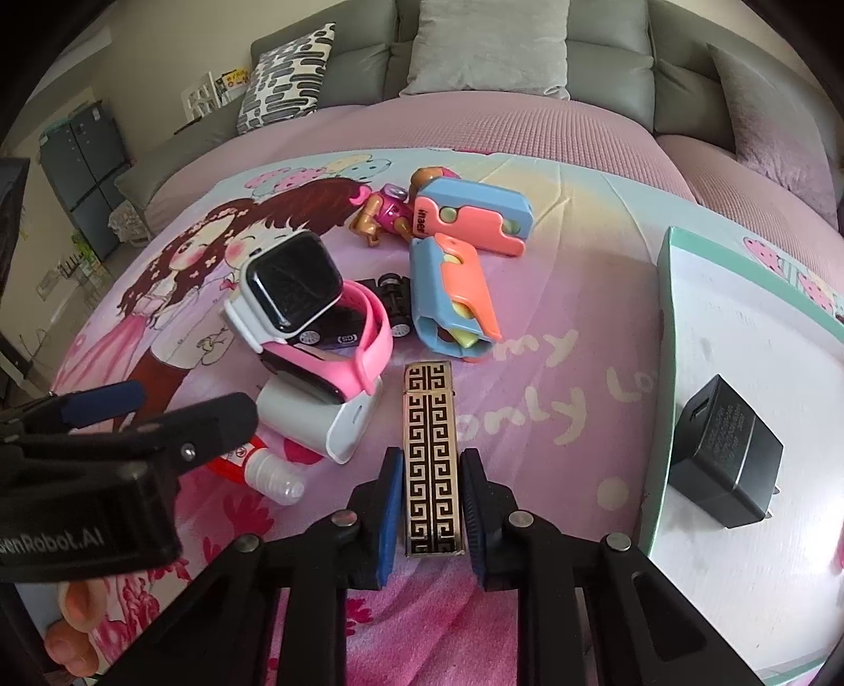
What's the minimum gripper opening that fits around the gold key-pattern lighter at column 429, row 454? (Unit: millimetres) Roughly is fine.
Answer: 19
Measure the straight-line distance from the gold key-pattern lighter at column 429, row 454 to the mint-rimmed tray at column 666, row 337. (Unit: millimetres) Roughly is fine.
Answer: 120
